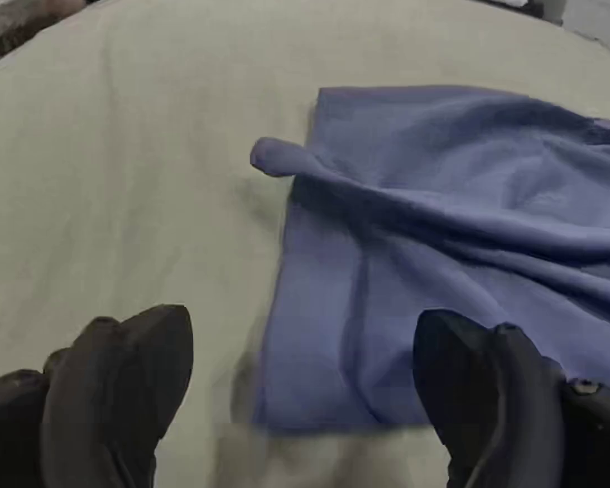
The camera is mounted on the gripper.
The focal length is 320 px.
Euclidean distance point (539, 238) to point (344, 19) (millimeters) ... 441
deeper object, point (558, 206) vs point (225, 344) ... point (558, 206)
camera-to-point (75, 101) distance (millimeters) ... 260
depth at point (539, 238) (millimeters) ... 148
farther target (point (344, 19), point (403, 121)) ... point (344, 19)
